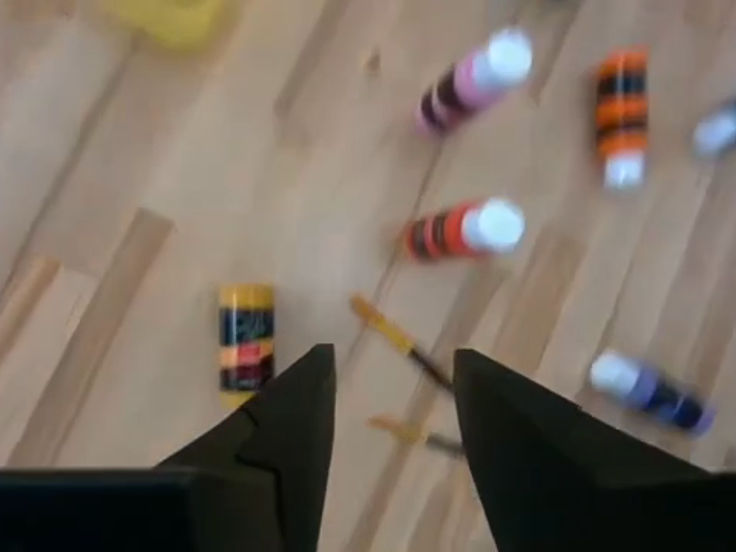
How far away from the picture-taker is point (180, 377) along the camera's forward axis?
0.31 metres

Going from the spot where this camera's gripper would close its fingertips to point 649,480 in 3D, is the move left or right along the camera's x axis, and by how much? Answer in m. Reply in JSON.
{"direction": "right", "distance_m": 0.021}

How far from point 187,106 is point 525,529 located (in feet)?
1.02

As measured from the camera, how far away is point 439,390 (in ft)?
1.18

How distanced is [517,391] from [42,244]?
30.0 cm

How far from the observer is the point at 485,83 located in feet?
0.92

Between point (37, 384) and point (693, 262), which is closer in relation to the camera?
point (37, 384)

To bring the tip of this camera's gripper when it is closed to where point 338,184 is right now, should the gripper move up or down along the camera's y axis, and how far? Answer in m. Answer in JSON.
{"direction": "up", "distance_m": 0.082}

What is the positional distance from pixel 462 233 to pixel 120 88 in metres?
0.23

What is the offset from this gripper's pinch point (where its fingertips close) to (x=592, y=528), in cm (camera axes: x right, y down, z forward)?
(1.9, 0.9, -5.3)

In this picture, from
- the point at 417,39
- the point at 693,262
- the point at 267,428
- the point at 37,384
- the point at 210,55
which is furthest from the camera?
the point at 693,262

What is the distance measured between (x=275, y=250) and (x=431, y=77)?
0.17 m

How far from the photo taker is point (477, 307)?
1.217ft

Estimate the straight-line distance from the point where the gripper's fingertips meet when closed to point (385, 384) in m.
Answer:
0.24

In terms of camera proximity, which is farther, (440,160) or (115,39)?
(440,160)

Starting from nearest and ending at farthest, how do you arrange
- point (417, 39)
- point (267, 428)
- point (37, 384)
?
point (267, 428), point (37, 384), point (417, 39)

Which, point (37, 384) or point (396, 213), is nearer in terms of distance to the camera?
point (37, 384)

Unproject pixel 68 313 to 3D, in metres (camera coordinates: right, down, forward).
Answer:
(-0.180, 0.023, 0.289)

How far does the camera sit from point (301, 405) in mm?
77

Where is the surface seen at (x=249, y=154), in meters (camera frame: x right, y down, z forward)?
(-0.078, -0.080, 0.323)

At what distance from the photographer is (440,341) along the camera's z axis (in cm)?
36.1

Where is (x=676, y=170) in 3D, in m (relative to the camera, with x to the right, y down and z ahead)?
(0.262, -0.089, 0.428)

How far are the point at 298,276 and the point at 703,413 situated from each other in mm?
332

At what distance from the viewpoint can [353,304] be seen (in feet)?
1.12

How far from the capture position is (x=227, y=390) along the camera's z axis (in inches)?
11.46

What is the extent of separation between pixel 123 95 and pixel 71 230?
89 millimetres

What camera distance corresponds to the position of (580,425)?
7.1 centimetres
